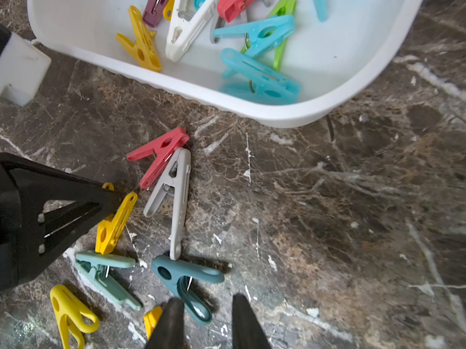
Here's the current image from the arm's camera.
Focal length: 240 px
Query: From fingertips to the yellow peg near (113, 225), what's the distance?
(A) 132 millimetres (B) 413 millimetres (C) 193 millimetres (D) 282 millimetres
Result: A
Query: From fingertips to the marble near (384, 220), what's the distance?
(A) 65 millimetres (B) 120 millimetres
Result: B
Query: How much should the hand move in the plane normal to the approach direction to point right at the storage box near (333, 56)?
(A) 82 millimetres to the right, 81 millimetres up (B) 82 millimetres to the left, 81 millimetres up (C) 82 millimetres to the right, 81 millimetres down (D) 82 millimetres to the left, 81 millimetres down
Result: A
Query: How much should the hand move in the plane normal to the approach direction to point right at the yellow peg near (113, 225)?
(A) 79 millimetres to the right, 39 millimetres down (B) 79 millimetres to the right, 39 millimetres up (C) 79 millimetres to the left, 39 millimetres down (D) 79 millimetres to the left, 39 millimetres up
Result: C
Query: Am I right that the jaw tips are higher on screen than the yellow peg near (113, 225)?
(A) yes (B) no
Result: B
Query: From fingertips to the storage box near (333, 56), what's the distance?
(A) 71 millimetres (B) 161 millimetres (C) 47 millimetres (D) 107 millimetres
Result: B
